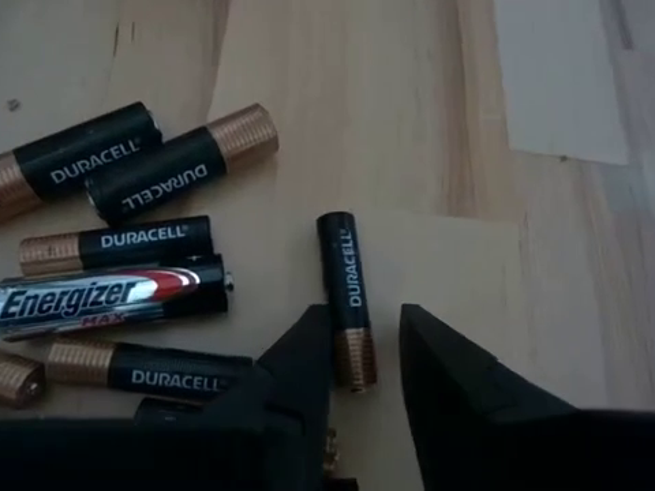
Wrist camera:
Weighing the spot at pixel (536, 165) against the spot at pixel (161, 330) for camera distance, the nearer is the spot at pixel (161, 330).
The distance of the spot at pixel (206, 270) from the spot at pixel (18, 122) is about 71 millimetres.
The camera depth at the spot at pixel (412, 179) is 131 millimetres.
The estimated depth of the spot at pixel (18, 122) from the camera is 117 millimetres.
The spot at pixel (206, 270) sits 100 millimetres from the camera.
The spot at pixel (42, 236) lies at roughly 102 millimetres from the camera.
The estimated depth of the spot at pixel (627, 183) from the camera is 144 millimetres.
Going straight from the spot at pixel (627, 183) to the spot at pixel (161, 330) covers 145 millimetres.
